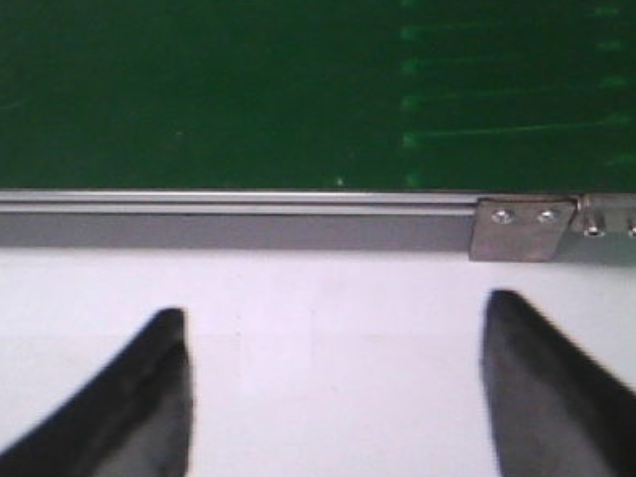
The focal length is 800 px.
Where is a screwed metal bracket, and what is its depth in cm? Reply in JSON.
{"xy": [524, 227], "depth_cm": 29.8}
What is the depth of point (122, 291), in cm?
34.8
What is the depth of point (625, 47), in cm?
29.6
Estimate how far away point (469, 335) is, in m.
0.329
